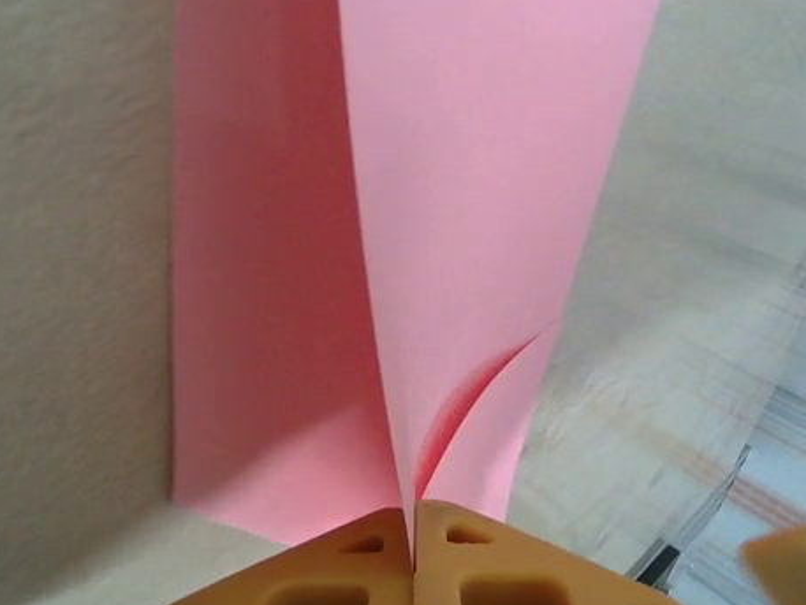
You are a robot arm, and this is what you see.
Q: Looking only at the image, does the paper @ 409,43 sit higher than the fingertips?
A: Yes.
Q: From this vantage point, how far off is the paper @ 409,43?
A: 8.5 cm.
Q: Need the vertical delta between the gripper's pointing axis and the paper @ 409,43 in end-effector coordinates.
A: Up by 6.2 cm.
